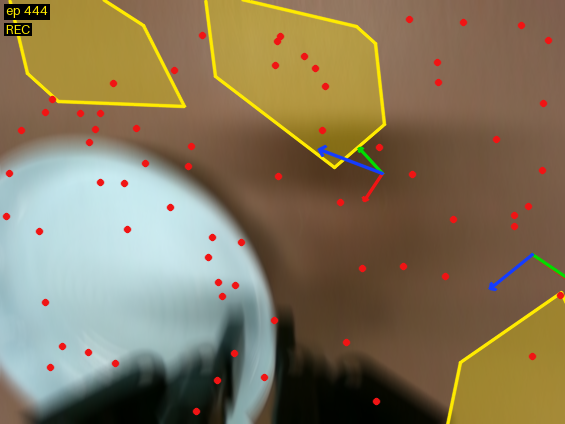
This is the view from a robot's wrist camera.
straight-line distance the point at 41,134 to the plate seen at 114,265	78 mm
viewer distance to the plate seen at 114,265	178 mm
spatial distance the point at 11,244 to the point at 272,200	144 mm
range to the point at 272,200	171 mm
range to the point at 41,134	176 mm
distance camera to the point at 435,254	169 mm
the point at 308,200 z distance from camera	168 mm
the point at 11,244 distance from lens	183 mm
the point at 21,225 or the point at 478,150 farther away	the point at 21,225
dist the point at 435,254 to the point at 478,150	53 mm
